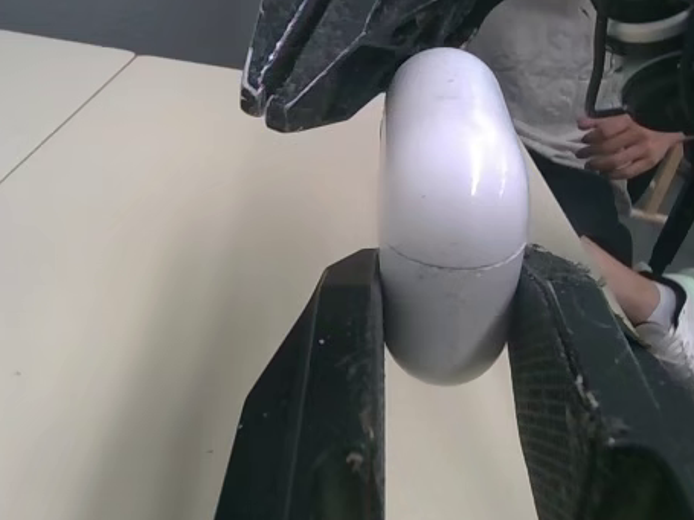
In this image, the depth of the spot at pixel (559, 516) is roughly 7 cm.
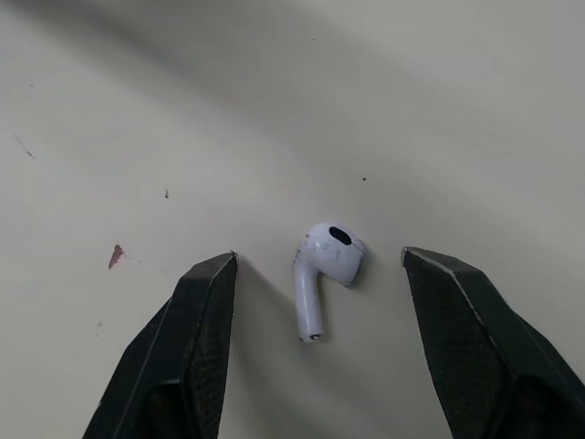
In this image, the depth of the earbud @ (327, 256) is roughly 10 cm.
